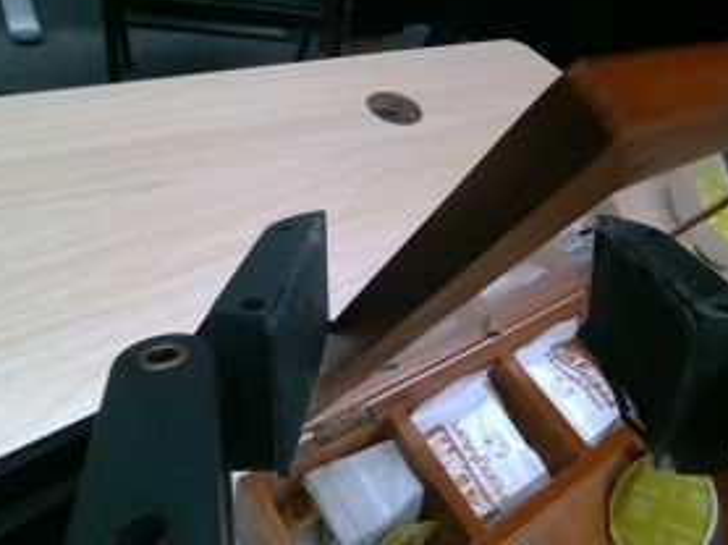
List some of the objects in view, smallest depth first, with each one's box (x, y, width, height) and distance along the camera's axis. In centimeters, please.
white packet: [304, 440, 120, 105]; 21.1 cm
white packet: [411, 369, 139, 152]; 25.3 cm
white packet: [516, 320, 102, 125]; 27.9 cm

